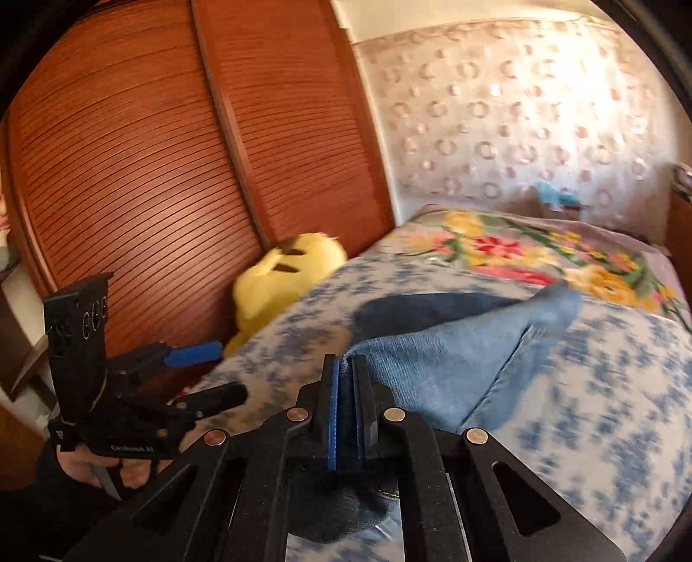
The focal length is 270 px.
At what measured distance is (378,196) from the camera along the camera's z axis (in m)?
1.241

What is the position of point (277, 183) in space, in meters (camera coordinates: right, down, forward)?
(-0.227, -0.373, 0.816)

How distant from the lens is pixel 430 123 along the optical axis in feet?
5.308

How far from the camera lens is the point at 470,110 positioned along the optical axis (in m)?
1.375

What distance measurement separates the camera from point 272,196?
813 millimetres

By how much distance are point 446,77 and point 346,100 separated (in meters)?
1.018

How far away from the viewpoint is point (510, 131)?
1297 millimetres

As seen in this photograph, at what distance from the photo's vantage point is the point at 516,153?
4.492ft

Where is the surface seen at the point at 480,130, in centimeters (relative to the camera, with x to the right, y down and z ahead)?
(93.2, -114.7, 143.3)

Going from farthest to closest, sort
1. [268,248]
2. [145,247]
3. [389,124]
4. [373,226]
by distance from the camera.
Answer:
[389,124] > [373,226] > [268,248] > [145,247]

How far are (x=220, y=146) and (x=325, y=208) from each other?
0.469m

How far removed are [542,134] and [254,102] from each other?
1711 millimetres

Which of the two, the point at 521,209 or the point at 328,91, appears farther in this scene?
the point at 521,209

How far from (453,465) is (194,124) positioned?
0.890 metres

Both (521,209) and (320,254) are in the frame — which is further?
(521,209)

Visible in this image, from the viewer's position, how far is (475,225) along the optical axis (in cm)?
112.4

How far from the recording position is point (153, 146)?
50.4cm
